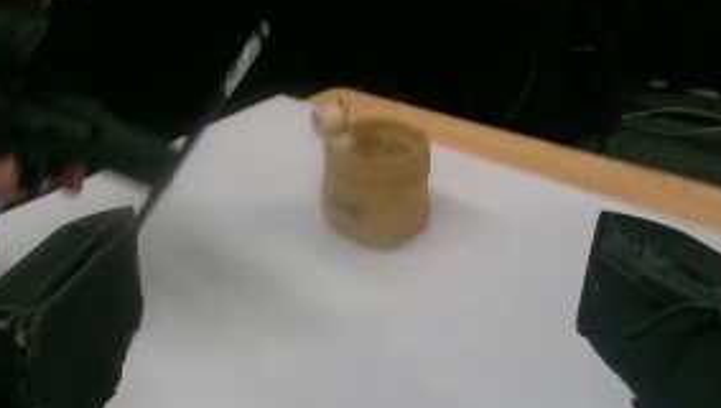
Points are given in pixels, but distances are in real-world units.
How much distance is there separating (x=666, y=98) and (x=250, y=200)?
1.96 m

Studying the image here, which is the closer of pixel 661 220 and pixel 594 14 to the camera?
pixel 661 220

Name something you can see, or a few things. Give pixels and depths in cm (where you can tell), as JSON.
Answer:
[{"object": "stick", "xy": [199, 126]}, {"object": "cup", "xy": [375, 182], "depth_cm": 38.7}]

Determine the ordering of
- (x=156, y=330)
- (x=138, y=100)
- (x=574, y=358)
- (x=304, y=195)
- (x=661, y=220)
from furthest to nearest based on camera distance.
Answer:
(x=138, y=100)
(x=304, y=195)
(x=661, y=220)
(x=156, y=330)
(x=574, y=358)

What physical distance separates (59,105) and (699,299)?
11.98 inches

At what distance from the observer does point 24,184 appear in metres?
0.29

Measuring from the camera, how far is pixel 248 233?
1.476 ft

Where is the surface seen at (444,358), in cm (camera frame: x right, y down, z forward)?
(4.8, 9.0, 32.7)

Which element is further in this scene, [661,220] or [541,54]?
[541,54]

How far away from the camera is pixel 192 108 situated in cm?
142.6

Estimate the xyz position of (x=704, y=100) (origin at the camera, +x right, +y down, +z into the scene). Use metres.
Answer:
(1.151, -0.346, 1.989)

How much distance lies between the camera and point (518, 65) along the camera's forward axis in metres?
1.64

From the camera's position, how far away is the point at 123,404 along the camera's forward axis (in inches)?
12.18

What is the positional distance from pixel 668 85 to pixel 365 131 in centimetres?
195.8

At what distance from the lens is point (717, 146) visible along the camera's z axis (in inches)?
69.52

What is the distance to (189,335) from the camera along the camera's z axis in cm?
35.5

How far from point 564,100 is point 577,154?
4.050ft

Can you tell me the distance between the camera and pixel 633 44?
5.006 ft
